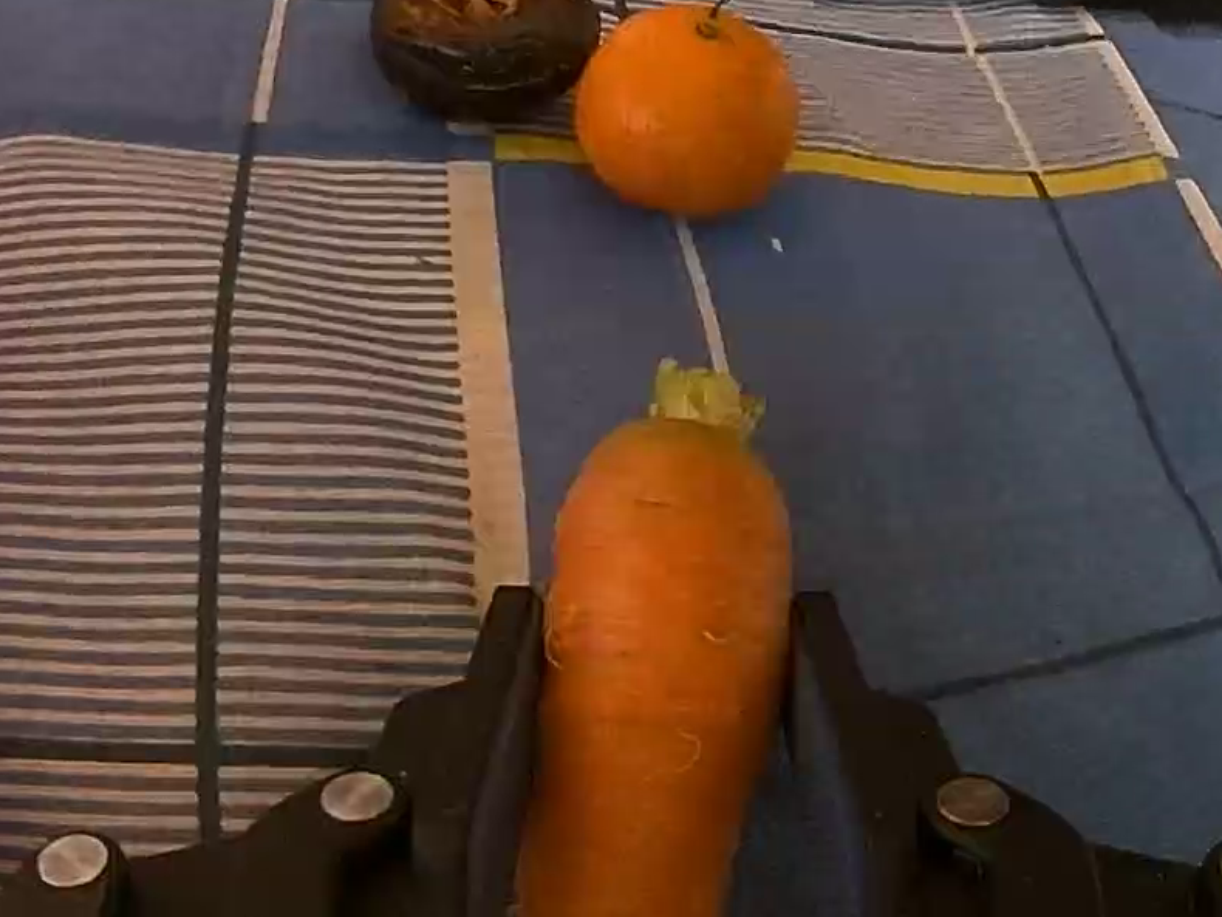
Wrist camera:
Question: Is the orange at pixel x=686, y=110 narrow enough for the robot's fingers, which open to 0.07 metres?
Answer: yes

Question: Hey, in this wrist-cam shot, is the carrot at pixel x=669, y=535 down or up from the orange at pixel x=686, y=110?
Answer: down

